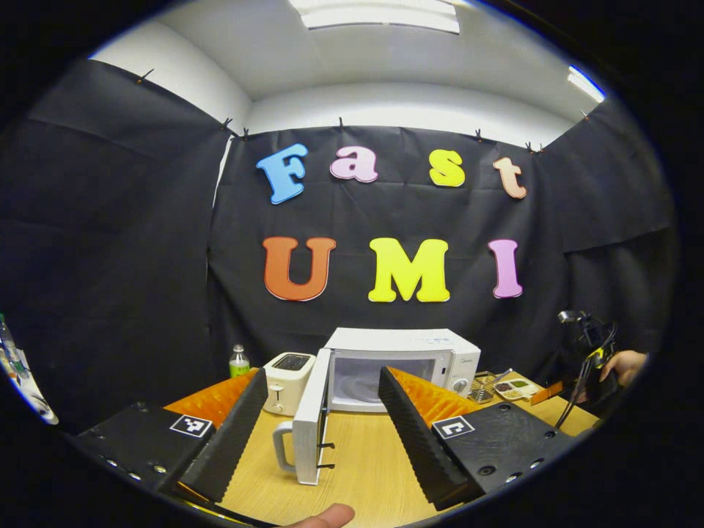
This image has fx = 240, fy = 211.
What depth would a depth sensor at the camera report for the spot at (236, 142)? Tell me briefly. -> 98.4 centimeters or so.
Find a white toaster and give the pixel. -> (286, 378)
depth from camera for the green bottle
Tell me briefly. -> Roughly 53.0 centimeters from the viewpoint.
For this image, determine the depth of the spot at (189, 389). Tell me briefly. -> Roughly 66.3 centimeters.
